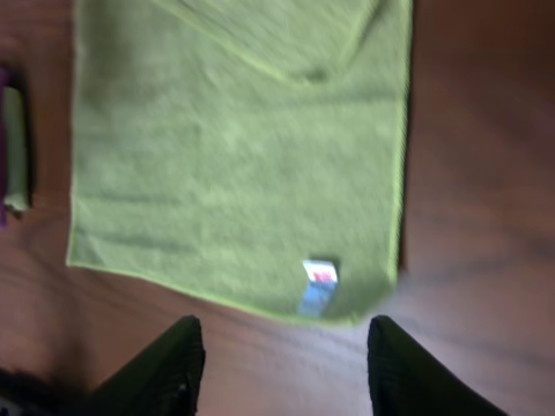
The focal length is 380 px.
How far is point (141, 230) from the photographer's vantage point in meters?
0.326

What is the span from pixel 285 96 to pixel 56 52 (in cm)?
26.8

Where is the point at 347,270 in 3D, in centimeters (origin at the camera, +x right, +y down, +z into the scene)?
(4.4, 4.0, 23.8)

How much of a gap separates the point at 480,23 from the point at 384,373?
0.194m

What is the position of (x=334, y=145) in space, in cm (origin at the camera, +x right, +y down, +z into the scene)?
(3.6, -4.0, 23.7)

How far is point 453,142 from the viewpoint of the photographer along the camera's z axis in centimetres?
20.4

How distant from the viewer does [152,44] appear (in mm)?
308

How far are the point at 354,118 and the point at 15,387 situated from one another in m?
0.480

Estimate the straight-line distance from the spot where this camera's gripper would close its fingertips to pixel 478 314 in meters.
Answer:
0.156

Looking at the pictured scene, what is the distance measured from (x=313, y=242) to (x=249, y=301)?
0.229 ft

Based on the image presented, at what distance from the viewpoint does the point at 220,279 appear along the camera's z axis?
288 millimetres

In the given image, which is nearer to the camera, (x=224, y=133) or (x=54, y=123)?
(x=224, y=133)

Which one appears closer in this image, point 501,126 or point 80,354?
point 501,126

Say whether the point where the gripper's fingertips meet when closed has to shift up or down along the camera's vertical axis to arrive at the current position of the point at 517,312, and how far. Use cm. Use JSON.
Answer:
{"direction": "down", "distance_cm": 2.1}

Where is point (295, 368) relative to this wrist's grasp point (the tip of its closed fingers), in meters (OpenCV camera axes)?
(0.012, 0.077, 0.166)

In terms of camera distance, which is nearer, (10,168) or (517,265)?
(517,265)

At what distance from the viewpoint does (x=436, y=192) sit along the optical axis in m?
0.210

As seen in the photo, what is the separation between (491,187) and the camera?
19.6cm

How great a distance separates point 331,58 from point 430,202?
106 millimetres

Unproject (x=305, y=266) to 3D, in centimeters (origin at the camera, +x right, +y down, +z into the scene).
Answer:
(1.9, 3.9, 25.2)

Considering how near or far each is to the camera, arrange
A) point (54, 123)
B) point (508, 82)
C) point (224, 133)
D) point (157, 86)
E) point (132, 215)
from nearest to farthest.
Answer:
point (508, 82)
point (224, 133)
point (157, 86)
point (132, 215)
point (54, 123)

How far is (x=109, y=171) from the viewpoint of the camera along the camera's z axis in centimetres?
34.3

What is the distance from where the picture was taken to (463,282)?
206mm

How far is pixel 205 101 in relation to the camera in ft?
0.934

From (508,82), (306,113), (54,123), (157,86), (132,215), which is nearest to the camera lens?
(508,82)

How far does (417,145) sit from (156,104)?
8.25 inches

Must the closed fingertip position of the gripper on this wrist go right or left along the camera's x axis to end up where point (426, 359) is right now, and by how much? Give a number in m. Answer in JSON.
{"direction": "right", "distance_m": 0.027}
